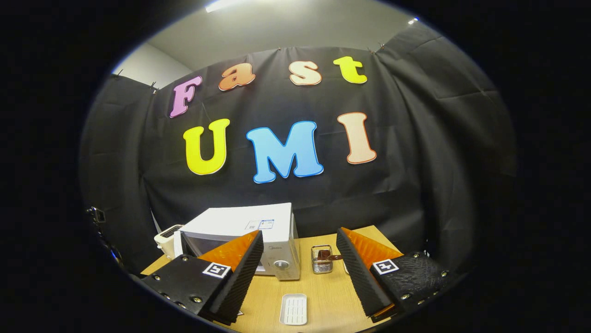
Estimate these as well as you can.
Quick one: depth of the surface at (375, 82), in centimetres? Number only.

66.5

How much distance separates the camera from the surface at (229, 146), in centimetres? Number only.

67.8

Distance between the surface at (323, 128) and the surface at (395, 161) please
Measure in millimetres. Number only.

437

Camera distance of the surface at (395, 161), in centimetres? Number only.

66.0

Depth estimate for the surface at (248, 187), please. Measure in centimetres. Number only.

69.2

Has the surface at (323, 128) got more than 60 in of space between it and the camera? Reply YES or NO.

NO

